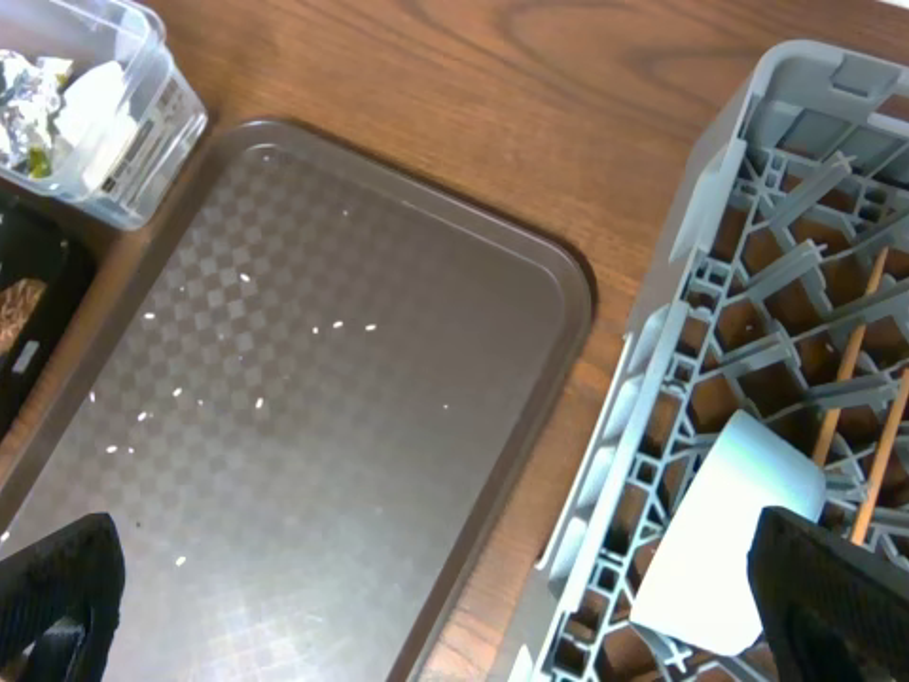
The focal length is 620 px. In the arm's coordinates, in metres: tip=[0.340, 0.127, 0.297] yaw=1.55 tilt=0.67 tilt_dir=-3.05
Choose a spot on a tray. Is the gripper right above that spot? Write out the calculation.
Tray: at (298, 438)
Where the gripper would land: (482, 507)
Offset right in the picture ≈ -0.121 m
Offset up in the picture ≈ 0.042 m
Picture right, in the arm's axes = (cos(yaw), sin(yaw)) = (cos(1.55), sin(1.55)) = (0.021, 1.000)
Picture up, in the arm's axes = (-sin(yaw), cos(yaw)) = (-1.000, 0.021)
Move = offset right × picture right + offset up × picture up = -0.121 × (0.021, 1.000) + 0.042 × (-1.000, 0.021) = (-0.045, -0.120) m
New position = tip + move = (0.340, 0.127) + (-0.045, -0.120) = (0.295, 0.007) m
Length of the move = √((-0.045)² + (-0.120)²) = 0.128 m
Lined up (within 0.02 m)? 0.128 ≥ 0.02, so no
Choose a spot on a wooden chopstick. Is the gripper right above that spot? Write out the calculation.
Wooden chopstick: at (879, 266)
Where the gripper would land: (482, 507)
Offset right in the picture ≈ 0.252 m
Offset up in the picture ≈ 0.148 m
Picture right, in the arm's axes = (cos(yaw), sin(yaw)) = (cos(1.55), sin(1.55)) = (0.021, 1.000)
Picture up, in the arm's axes = (-sin(yaw), cos(yaw)) = (-1.000, 0.021)
Move = offset right × picture right + offset up × picture up = 0.252 × (0.021, 1.000) + 0.148 × (-1.000, 0.021) = (-0.143, 0.255) m
New position = tip + move = (0.340, 0.127) + (-0.143, 0.255) = (0.197, 0.382) m
Length of the move = √((-0.143)² + 0.255²) = 0.292 m
Lined up (within 0.02 m)? 0.292 ≥ 0.02, so no
